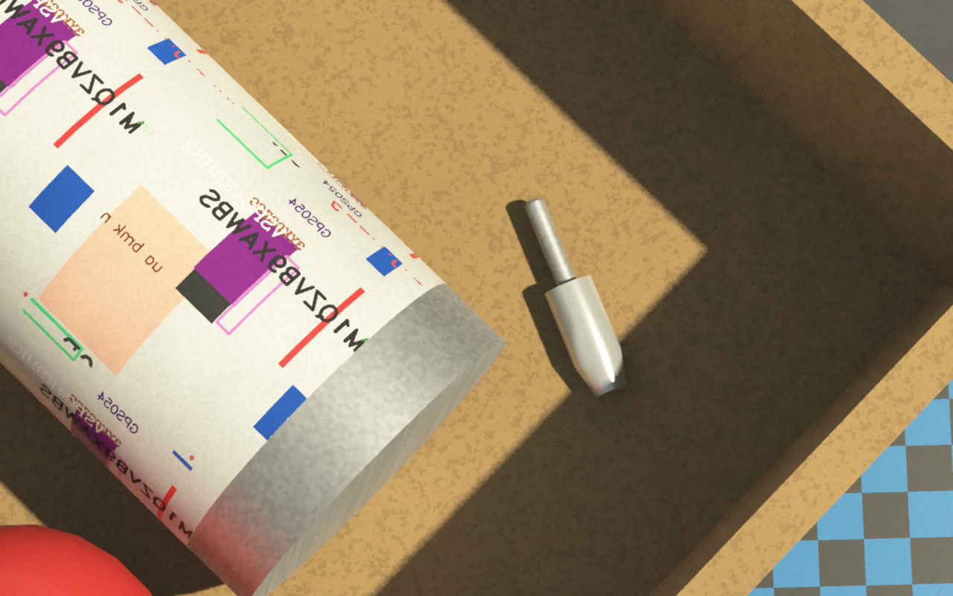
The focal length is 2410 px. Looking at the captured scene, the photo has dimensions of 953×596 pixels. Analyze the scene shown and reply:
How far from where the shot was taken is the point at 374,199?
477mm

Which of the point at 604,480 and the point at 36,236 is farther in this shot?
the point at 604,480

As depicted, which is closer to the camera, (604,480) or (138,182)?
(138,182)

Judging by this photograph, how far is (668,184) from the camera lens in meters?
0.477

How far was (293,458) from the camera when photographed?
40.5cm

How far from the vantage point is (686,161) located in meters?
0.478

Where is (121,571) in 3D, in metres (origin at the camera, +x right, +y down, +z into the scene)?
(-0.063, 0.049, 0.430)

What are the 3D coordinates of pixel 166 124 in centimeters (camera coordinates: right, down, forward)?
(-5.3, -3.0, 41.6)

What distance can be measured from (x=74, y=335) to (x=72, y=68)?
4.6 centimetres

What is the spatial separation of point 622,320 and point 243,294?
9.5 cm

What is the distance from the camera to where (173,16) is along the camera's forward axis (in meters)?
0.481

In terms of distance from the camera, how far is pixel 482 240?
1.560 feet

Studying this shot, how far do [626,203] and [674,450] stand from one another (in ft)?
0.162

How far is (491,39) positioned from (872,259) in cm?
8.7

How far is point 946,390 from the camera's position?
0.474m

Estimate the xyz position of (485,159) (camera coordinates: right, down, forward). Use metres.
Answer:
(0.002, -0.027, 0.478)

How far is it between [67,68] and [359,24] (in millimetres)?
83

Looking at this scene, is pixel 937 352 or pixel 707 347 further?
pixel 707 347

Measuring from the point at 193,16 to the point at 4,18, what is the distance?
7.1 centimetres

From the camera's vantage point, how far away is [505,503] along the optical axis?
0.469 m

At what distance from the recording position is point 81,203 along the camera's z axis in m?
0.409
